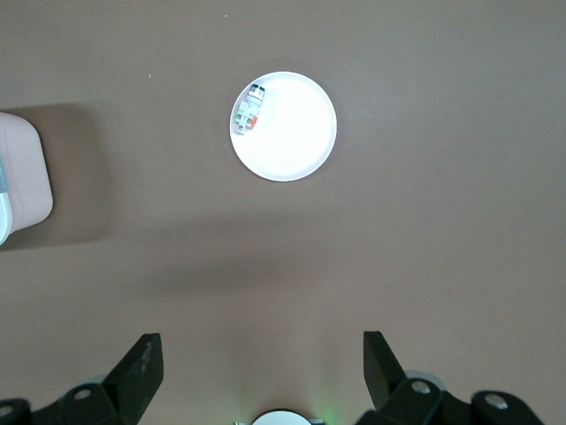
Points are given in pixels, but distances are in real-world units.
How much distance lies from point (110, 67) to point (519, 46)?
70.0 cm

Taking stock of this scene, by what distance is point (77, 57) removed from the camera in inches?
23.46

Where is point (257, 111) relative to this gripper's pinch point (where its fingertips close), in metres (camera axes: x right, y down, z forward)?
(-0.035, -0.232, 0.409)

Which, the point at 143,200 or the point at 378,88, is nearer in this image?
the point at 378,88

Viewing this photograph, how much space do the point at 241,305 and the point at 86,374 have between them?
364 millimetres

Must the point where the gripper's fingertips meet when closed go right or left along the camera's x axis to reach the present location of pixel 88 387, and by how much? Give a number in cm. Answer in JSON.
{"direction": "left", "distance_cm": 5.2}

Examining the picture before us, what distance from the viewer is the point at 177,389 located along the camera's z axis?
695 millimetres

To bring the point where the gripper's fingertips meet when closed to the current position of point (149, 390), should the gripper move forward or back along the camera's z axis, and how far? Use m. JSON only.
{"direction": "back", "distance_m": 0.028}

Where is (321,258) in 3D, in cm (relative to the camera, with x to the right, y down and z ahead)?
(6.8, 8.4, 63.9)

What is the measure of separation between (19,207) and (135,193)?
17.5 centimetres

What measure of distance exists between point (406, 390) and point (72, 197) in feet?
2.283

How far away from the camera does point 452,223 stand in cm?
61.9

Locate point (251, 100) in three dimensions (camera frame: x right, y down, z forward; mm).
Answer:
(-56, -188, 568)

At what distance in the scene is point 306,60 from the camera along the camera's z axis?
0.584 m

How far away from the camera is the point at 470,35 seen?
1.858 feet

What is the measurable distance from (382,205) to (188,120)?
0.379m

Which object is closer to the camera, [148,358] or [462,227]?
[148,358]

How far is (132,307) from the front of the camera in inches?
26.35

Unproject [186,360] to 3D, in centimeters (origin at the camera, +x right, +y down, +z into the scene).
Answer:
(-19.9, 29.5, 68.4)

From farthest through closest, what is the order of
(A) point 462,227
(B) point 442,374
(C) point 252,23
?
(B) point 442,374
(A) point 462,227
(C) point 252,23

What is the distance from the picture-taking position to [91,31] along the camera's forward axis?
0.588 meters

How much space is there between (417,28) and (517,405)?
2.028ft

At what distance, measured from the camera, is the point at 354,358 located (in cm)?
67.0

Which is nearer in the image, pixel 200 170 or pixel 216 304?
pixel 200 170

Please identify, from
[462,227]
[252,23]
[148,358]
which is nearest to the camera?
[148,358]

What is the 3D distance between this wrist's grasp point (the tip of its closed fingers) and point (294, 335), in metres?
0.534

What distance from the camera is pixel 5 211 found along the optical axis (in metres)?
0.496
